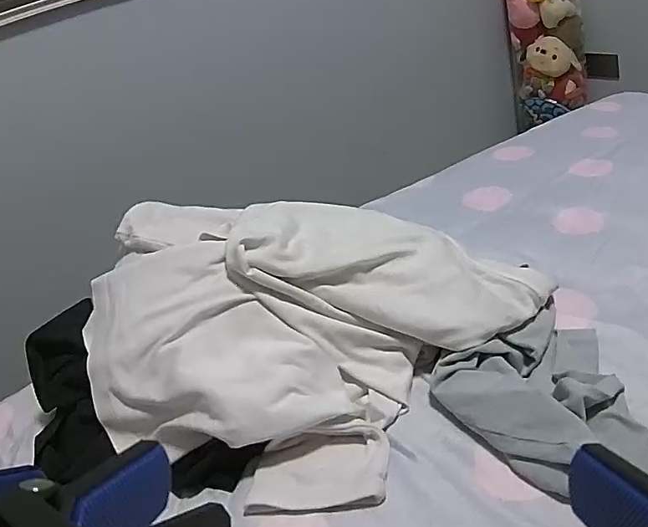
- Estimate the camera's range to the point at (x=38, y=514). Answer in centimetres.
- 7.7 cm.
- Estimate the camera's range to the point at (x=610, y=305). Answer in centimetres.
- 50.6 cm.
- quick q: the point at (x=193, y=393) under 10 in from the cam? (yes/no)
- No.
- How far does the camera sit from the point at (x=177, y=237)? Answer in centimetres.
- 52.8 cm.
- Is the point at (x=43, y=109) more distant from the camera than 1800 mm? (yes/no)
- No.
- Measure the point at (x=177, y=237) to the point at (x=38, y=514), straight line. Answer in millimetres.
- 463 mm.
